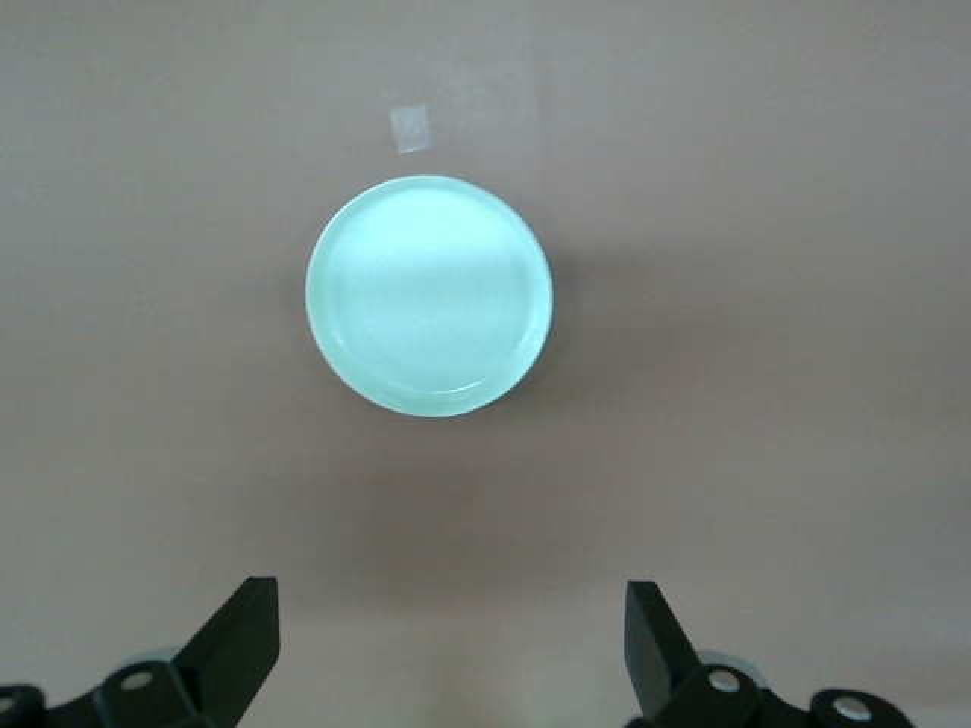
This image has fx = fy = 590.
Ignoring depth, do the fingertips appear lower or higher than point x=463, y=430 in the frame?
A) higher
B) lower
B) lower
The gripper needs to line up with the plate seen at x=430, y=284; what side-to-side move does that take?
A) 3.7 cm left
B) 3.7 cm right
A) 3.7 cm left
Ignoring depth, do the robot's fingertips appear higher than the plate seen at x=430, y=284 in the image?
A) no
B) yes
A) no
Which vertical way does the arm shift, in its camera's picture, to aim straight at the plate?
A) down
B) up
B) up
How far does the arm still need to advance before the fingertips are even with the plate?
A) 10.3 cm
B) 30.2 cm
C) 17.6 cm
B) 30.2 cm
